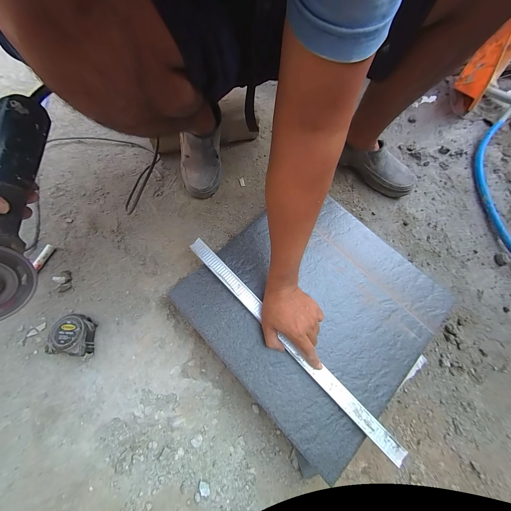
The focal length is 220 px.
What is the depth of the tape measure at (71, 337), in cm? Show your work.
Opposite edges: (48, 335), (95, 335)
Physical size ≈ 8.9 cm
Apparent size = 95 - 48 = 47 px
Distance from the camera = focal length · physical size / apparent size = 220 · 8.9 / 47 = 41.7 cm
